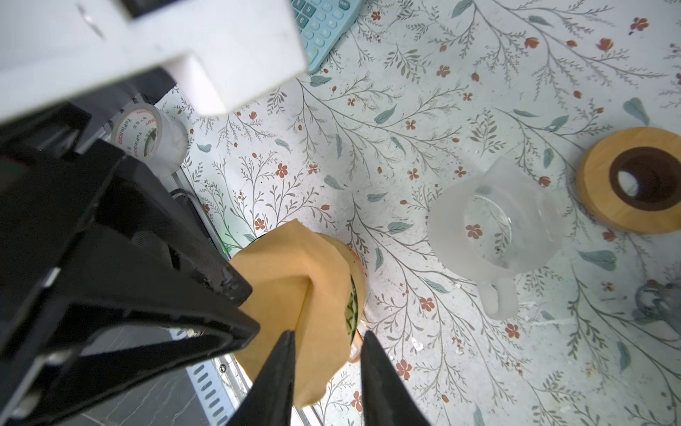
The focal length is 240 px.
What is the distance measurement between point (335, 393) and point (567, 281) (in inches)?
11.13

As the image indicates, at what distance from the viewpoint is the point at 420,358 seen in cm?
27.2

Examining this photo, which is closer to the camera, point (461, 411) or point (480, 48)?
point (461, 411)

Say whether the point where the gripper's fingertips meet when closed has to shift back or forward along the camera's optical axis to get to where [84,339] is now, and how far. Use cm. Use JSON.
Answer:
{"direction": "back", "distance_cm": 3.5}

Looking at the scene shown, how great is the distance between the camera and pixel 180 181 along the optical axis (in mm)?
378

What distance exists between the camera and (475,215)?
11.11 inches

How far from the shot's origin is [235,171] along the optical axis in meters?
0.36

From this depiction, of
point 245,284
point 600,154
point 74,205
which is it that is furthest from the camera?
point 600,154

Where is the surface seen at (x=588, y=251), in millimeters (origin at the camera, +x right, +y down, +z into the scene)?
(277, 44, 254)

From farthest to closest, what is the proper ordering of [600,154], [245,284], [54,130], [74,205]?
[600,154]
[245,284]
[54,130]
[74,205]

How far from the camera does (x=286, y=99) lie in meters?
0.36

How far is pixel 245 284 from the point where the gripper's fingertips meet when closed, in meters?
0.05

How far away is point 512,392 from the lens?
0.818 ft

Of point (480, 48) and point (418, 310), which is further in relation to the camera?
point (480, 48)

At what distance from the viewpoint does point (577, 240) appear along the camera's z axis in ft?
0.85

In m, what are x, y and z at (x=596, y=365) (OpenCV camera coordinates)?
(0.268, 0.147, 0.239)

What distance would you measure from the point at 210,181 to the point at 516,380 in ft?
1.47

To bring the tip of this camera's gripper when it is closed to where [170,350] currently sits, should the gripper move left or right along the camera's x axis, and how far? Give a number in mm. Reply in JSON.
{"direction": "left", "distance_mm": 62}

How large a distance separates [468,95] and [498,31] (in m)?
0.09

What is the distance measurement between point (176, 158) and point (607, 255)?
0.56 metres

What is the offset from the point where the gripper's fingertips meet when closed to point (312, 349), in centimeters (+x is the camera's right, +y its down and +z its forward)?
(-1.0, 3.8, 6.5)

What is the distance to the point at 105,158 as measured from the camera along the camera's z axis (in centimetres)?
8.3

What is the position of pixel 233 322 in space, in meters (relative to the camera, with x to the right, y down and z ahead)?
(-0.039, 0.045, 0.099)

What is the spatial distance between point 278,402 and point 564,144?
1.222 feet

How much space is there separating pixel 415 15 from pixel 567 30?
0.18m

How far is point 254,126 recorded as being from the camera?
36.3cm

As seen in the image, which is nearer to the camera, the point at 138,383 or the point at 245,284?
the point at 138,383
